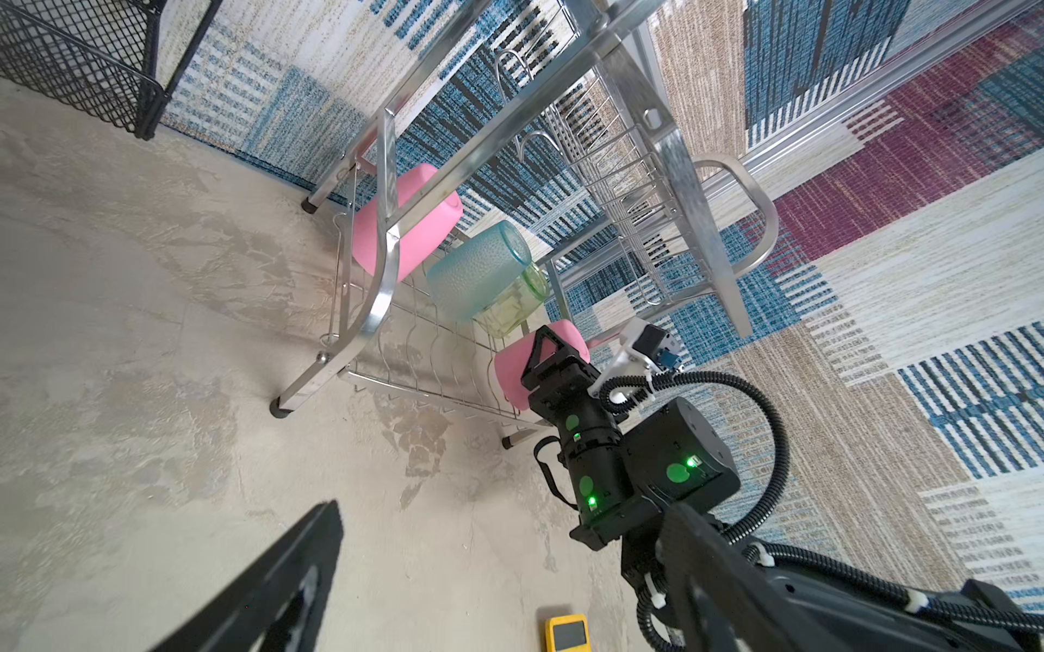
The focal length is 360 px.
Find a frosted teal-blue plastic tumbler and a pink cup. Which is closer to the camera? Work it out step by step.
Frosted teal-blue plastic tumbler: pixel (480, 268), depth ≈ 41.3 cm
Pink cup: pixel (422, 240), depth ≈ 35.9 cm
Comparison: 35.9 < 41.3
Answer: pink cup
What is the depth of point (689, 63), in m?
0.492
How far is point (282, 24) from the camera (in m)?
0.321
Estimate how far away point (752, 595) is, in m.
0.063
